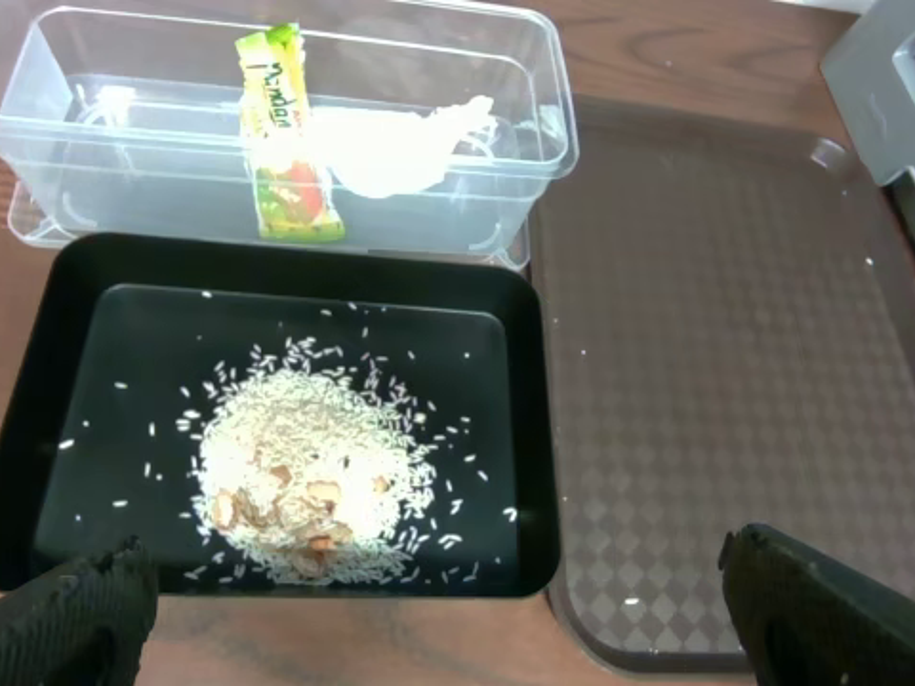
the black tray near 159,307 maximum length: 0.277 metres
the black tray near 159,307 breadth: 0.188 metres
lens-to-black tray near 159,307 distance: 0.366 metres
